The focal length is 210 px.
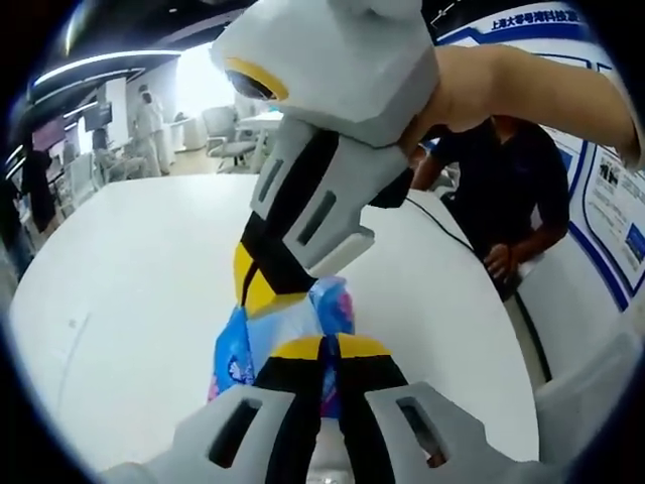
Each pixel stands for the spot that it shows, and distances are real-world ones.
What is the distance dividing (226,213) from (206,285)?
0.16 meters

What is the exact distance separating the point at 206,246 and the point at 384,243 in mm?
256

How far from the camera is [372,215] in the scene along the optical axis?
0.36 metres

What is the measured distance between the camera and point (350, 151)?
0.08 metres

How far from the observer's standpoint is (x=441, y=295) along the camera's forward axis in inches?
8.97

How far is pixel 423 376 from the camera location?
5.91 inches

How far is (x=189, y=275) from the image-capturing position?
0.22 m

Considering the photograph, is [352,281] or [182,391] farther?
[352,281]

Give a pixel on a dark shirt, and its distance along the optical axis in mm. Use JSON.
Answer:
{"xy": [509, 187], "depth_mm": 489}

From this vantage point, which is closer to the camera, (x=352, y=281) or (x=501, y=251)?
(x=352, y=281)

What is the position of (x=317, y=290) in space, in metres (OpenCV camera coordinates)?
(-0.009, 0.037, 0.153)

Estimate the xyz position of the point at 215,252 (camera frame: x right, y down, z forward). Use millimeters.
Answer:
(-155, 17, 257)

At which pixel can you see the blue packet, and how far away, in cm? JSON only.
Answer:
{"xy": [238, 355], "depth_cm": 10.6}

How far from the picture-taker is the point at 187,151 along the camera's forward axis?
133.46 inches

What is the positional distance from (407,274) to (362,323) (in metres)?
0.10

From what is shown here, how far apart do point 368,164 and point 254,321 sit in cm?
11.1

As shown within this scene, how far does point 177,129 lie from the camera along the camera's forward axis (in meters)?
2.95

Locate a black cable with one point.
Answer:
[446, 231]

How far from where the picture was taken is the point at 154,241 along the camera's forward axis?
25.9 centimetres

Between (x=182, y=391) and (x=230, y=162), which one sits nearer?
(x=182, y=391)
